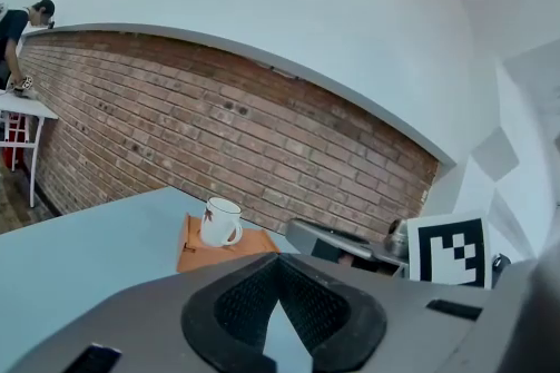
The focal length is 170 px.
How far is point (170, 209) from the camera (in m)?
0.515
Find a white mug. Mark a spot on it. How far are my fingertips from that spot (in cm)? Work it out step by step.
Where the fingertips would meet: at (282, 251), depth ≈ 11.0 cm
White mug: at (222, 215), depth ≈ 31.2 cm
Ahead = object depth − fingertip depth = 31.2 − 11.0 = 20.2 cm
Right of the fingertips ≈ -10.2 cm
Down from the fingertips ≈ 2.7 cm
Straight-line distance = √(ahead² + right² + down²) = √(20.2² + (-10.2)² + 2.7²) = 22.8 cm
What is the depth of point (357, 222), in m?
0.716
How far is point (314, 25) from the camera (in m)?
0.527
